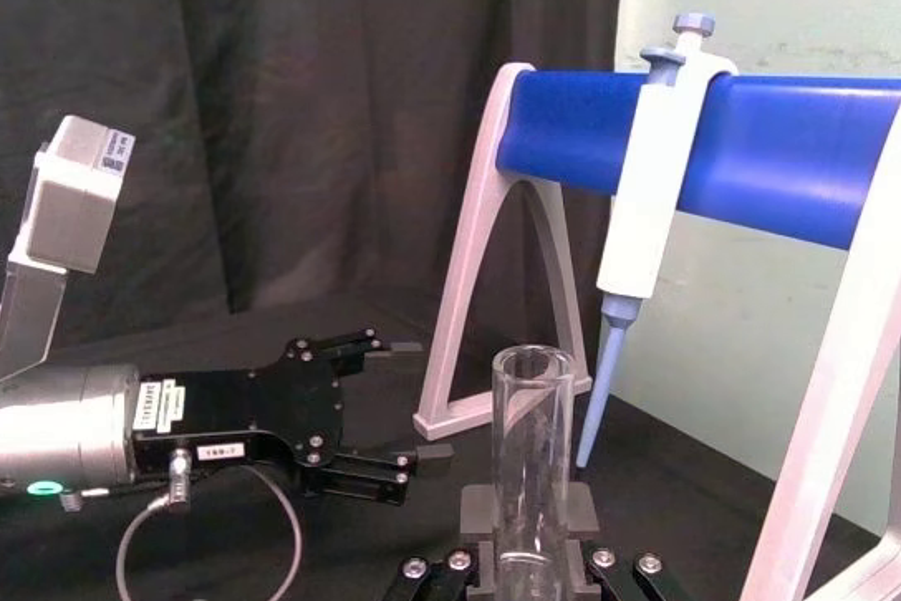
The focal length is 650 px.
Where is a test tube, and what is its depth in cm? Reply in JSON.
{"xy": [540, 411], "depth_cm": 13.4}
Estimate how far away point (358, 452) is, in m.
0.322
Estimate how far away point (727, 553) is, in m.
0.397
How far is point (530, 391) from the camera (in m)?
0.133
